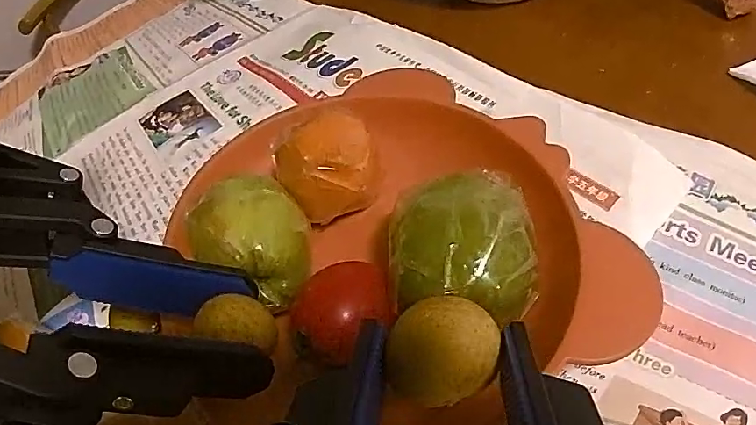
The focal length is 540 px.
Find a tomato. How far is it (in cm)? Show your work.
Pixel: (348, 294)
Edges: (303, 345), (381, 269)
Apparent span = √((381 − 303)² + (345 − 269)²) = 109 px
Physical span ≈ 3.2 cm
Distance = focal length × physical span / apparent span = 540 × 3.2 / 109 = 15.9 cm
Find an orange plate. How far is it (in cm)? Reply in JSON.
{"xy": [596, 306], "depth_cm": 13.9}
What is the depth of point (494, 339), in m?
0.116
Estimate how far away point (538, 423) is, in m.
0.086
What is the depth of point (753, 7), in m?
0.284
